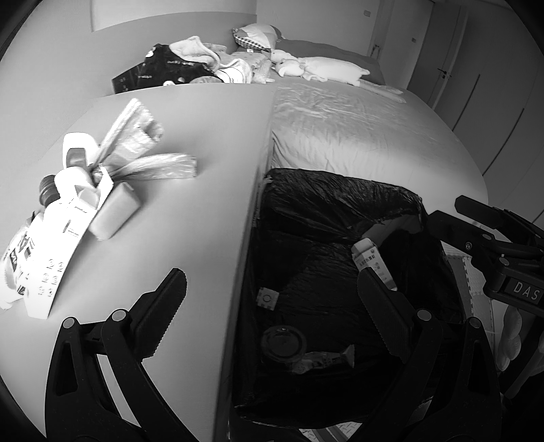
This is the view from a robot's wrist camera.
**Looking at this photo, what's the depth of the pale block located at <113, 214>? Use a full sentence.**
In this image, the depth of the pale block located at <113, 214> is roughly 15cm.

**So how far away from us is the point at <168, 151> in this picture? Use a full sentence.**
The z-distance from the camera to the point at <168, 151> is 23cm.

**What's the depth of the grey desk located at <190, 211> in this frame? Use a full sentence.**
The grey desk located at <190, 211> lies at roughly 18cm from the camera.

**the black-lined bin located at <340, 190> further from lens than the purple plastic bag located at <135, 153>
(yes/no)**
Yes.

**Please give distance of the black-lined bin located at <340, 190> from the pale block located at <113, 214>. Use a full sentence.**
The Euclidean distance from the black-lined bin located at <340, 190> to the pale block located at <113, 214> measures 34cm.

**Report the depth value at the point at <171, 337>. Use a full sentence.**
The point at <171, 337> has a depth from the camera of 12cm.

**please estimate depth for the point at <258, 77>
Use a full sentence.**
The z-distance from the camera to the point at <258, 77> is 107cm.

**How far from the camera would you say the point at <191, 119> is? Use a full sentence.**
Relative to the camera, the point at <191, 119> sits at a depth of 28cm.

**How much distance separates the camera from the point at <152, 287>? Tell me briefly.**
The point at <152, 287> appears at a camera distance of 14cm.

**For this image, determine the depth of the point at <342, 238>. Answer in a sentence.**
The camera's distance to the point at <342, 238> comes out to 46cm.

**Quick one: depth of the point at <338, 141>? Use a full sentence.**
In this image, the depth of the point at <338, 141> is roughly 79cm.

